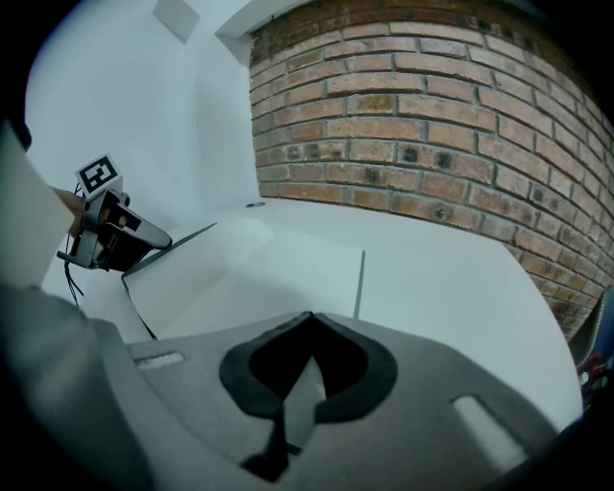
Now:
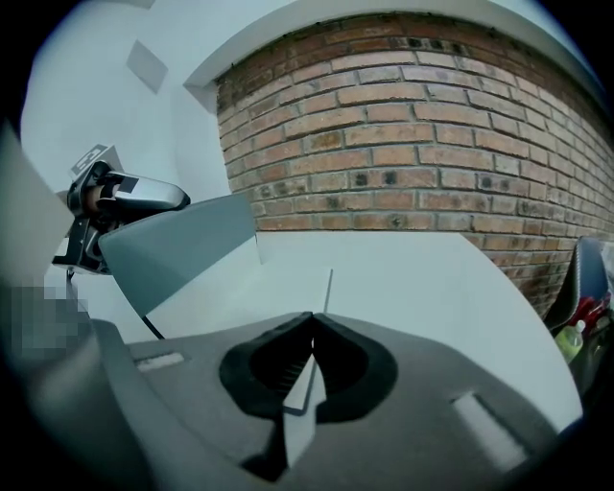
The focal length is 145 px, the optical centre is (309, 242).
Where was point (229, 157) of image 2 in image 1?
[257, 112]
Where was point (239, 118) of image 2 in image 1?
[274, 71]
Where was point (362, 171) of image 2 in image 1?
[413, 145]
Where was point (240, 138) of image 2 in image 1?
[273, 92]
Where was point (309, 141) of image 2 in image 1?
[355, 101]
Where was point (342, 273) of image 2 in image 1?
[379, 259]
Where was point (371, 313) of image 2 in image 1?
[419, 319]
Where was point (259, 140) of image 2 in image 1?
[295, 94]
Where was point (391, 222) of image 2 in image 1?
[435, 213]
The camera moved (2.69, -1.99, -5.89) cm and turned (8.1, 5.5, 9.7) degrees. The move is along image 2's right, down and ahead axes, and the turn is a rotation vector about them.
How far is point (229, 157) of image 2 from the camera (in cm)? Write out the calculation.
Match in image 1: (257, 112)
Lens distortion: too large to triangulate
Depth by eye ≈ 49.3 cm
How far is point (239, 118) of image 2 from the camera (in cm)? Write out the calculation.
Match in image 1: (274, 71)
Lens distortion: too large to triangulate
Depth by eye ≈ 41.1 cm
